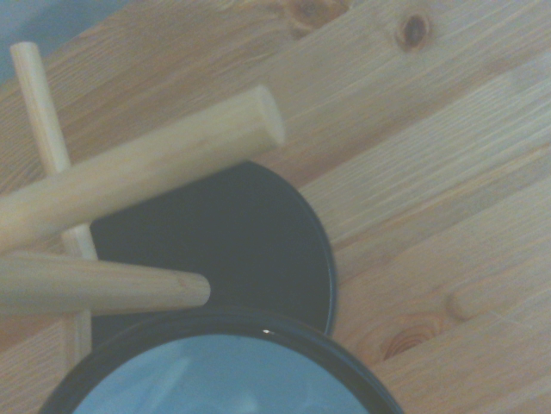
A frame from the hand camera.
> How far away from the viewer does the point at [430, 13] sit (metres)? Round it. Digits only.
0.30
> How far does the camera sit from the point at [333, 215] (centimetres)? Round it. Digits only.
29
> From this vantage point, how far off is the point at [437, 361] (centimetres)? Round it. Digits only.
27
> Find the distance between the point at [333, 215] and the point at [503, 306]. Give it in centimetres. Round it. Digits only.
10
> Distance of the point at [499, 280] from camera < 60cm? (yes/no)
yes
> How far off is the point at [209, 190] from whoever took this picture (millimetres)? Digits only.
299
